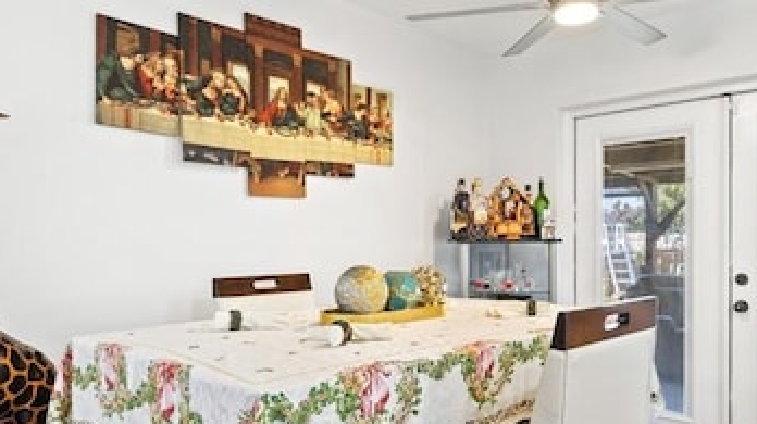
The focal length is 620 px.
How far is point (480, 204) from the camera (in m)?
3.666
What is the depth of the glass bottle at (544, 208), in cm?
370.2
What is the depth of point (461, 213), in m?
3.748
